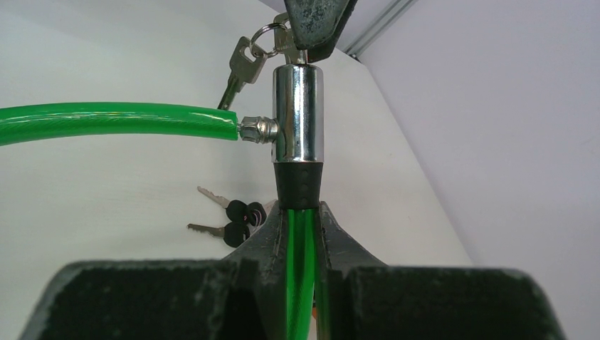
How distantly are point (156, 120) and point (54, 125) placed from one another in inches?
1.26

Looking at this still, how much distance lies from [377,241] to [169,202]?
0.903 ft

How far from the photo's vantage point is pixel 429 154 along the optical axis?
0.68 metres

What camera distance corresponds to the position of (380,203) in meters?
0.47

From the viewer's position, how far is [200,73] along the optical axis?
1.151 ft

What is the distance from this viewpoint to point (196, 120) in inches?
4.60

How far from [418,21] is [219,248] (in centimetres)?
73.4

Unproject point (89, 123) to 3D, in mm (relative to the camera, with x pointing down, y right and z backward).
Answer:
(-16, -74, -107)

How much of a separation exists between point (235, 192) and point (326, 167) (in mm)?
165

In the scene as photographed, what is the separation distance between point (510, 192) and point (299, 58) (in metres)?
0.60

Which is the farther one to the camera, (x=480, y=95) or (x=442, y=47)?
(x=442, y=47)

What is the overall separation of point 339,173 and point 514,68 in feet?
1.42

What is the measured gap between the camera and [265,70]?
454 mm

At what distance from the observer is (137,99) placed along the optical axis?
0.904 feet

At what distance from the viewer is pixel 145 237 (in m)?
0.22

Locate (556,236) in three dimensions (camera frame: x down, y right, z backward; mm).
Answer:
(112, 435, -508)

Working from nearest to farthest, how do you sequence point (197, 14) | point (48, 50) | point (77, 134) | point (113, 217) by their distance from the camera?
1. point (77, 134)
2. point (113, 217)
3. point (48, 50)
4. point (197, 14)

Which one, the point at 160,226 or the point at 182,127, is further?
the point at 160,226

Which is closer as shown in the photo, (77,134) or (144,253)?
(77,134)

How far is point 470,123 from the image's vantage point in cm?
62.6

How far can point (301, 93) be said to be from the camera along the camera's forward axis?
0.391 feet

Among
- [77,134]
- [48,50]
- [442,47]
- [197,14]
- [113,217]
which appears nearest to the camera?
[77,134]

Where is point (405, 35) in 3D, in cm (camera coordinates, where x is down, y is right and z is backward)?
(-33.6, 26.3, -75.8)
